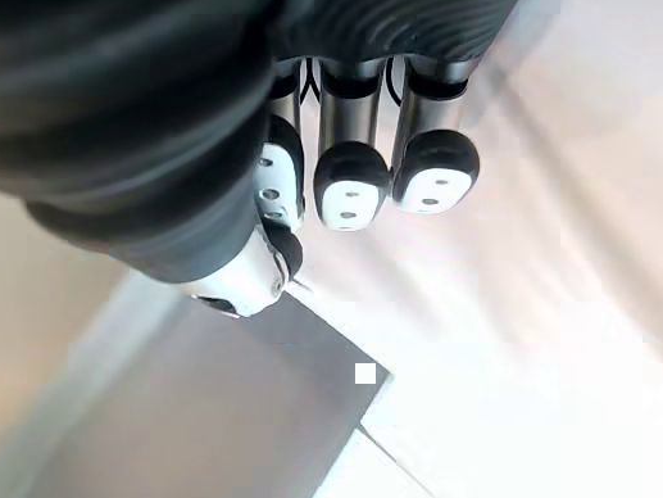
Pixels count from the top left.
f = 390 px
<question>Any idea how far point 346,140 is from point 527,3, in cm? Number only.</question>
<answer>13.5</answer>
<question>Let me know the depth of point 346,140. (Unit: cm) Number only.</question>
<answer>13.4</answer>
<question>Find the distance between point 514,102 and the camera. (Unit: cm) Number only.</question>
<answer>22.8</answer>
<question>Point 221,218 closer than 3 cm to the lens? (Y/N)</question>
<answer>N</answer>
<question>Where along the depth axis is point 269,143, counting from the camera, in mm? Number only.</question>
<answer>115</answer>
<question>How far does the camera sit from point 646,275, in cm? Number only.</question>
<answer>25.7</answer>
